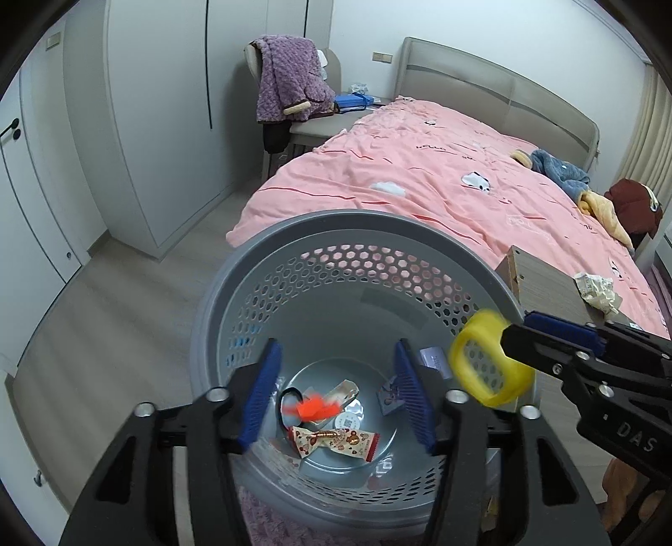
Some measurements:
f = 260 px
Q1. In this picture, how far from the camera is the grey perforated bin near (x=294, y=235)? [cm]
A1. 22.4 centimetres

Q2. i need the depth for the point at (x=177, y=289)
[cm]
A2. 96.3 centimetres

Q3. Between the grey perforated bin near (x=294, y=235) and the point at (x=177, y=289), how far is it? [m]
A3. 0.987 metres

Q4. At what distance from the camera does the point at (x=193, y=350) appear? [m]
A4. 0.133 metres

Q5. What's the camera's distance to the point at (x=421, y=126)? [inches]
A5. 36.9 inches

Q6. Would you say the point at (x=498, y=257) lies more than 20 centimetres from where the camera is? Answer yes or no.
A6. yes

